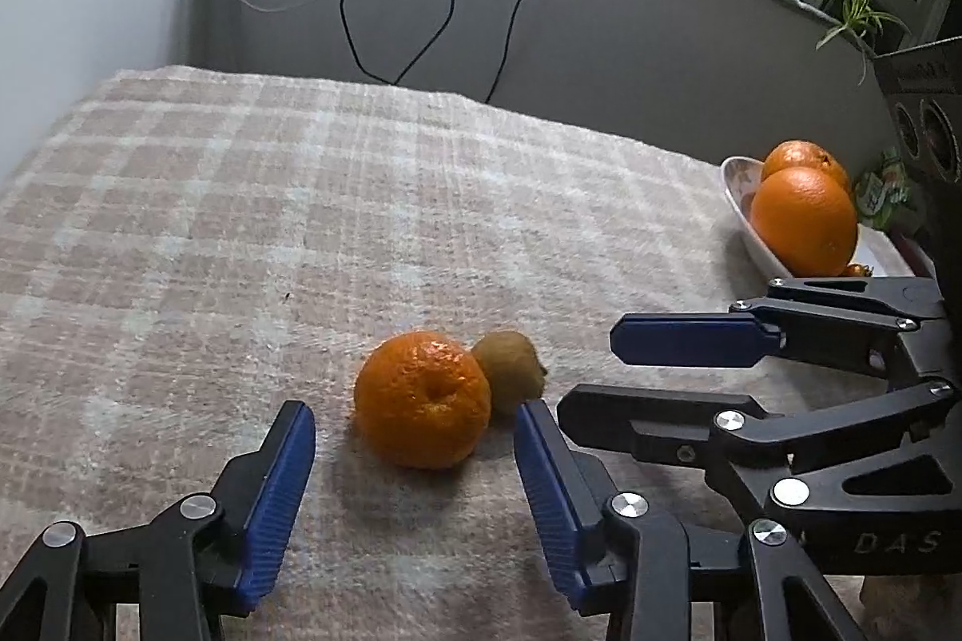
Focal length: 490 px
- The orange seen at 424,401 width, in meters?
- roughly 0.036 meters
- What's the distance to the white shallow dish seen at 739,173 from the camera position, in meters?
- Roughly 0.278 meters.
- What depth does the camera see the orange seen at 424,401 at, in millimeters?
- About 122 millimeters from the camera.
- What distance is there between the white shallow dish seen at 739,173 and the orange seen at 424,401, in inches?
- Estimated: 11.4 inches.
